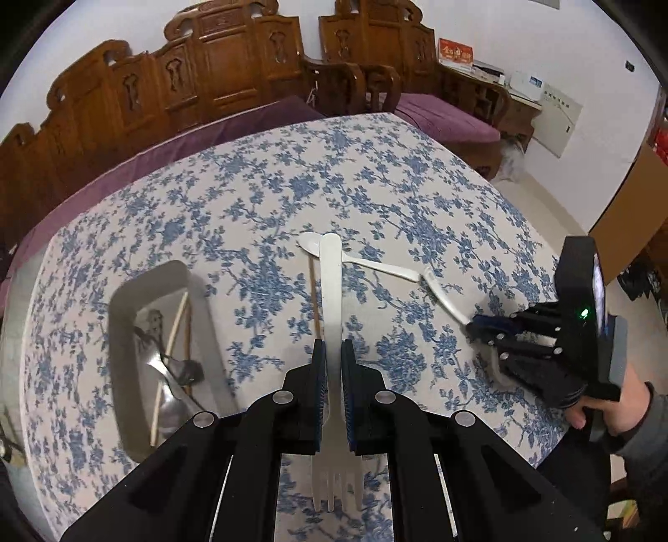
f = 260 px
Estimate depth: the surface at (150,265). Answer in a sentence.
That's 12.6 inches.
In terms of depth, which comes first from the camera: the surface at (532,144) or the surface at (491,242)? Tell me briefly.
the surface at (491,242)
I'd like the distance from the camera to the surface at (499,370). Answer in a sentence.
It's roughly 7.4 inches from the lens.
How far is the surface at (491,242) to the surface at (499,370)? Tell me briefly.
Around 9.2 inches, point to point.
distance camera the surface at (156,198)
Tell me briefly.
Close to 16.2 inches.
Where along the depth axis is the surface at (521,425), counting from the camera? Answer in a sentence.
That's 7.9 inches.
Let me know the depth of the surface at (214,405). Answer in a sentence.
The camera is 8.7 inches from the surface at (214,405).
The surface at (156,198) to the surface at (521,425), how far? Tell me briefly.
About 27.4 inches, straight-line.
